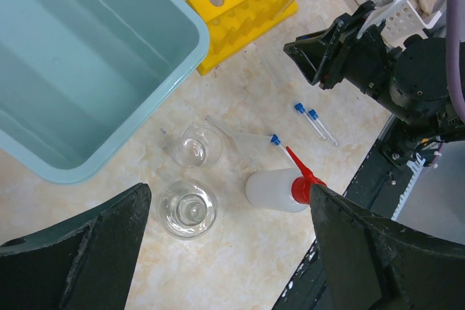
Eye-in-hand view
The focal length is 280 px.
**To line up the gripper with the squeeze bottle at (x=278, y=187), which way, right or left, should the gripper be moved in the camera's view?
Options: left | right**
right

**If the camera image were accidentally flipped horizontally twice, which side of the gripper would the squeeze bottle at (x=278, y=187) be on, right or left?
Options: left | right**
right

